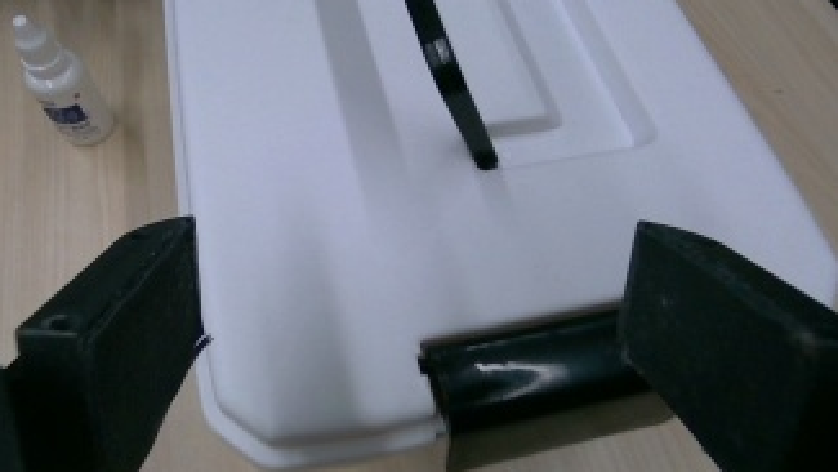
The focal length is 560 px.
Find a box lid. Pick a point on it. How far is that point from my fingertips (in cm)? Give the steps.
Where the fingertips would meet: at (399, 238), depth ≈ 11.2 cm
Box lid: at (351, 156), depth ≈ 15.9 cm
Forward = object depth - fingertip depth = 15.9 - 11.2 = 4.7 cm
Right of the fingertips ≈ -1.0 cm
Down from the fingertips ≈ -2.1 cm
Straight-line distance = √(forward² + right² + down²) = √(4.7² + (-1.0)² + (-2.1)²) = 5.2 cm
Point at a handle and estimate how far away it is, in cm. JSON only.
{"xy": [434, 39], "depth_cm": 13.4}
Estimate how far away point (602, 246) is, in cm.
15.0
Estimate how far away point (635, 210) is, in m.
0.156
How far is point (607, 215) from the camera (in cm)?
15.5
